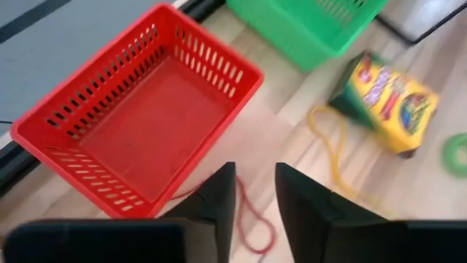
<question>Measuring x from the photo's centre, increasing to the left, is the red basket at column 122, row 130's horizontal error negative or positive?</question>
<answer>Positive</answer>
<question>Which way should the gripper drift, right or left, to bump into the red basket at column 122, row 130?</question>
<answer>Left</answer>
